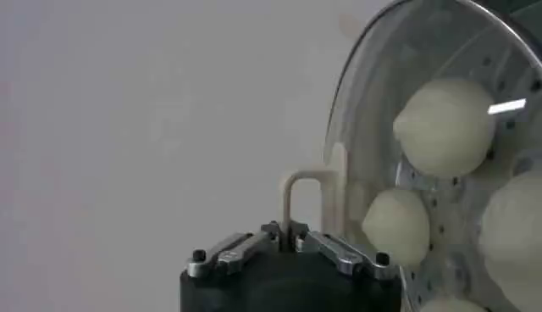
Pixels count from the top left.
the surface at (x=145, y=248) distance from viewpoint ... 21 in.
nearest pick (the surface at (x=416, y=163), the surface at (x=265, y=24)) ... The surface at (x=416, y=163).
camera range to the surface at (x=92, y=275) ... 21 in.
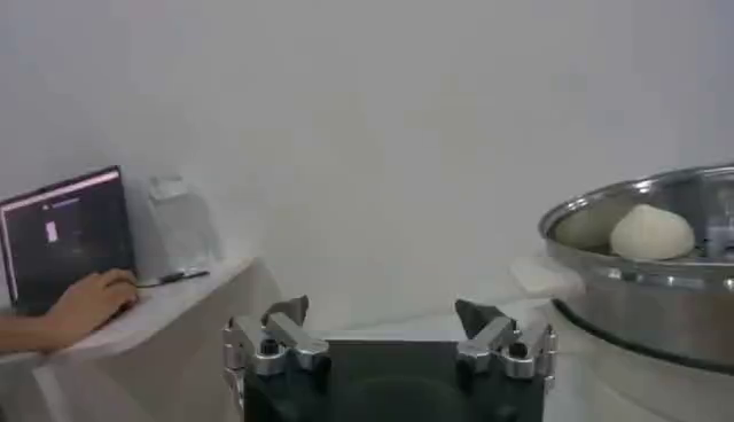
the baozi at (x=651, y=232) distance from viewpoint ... 16 in.
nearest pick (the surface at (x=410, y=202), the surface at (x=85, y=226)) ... The surface at (x=410, y=202).
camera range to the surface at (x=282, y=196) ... 31 in.
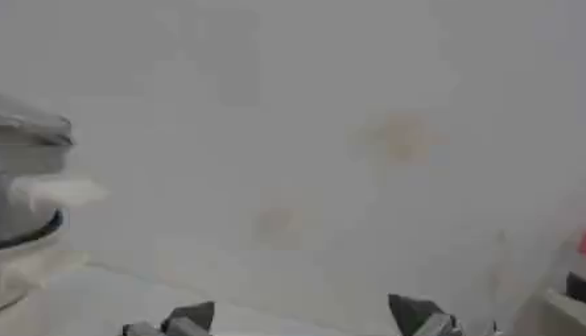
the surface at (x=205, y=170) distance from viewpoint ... 26 in.
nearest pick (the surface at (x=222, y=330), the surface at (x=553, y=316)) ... The surface at (x=222, y=330).
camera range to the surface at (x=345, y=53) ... 26 in.
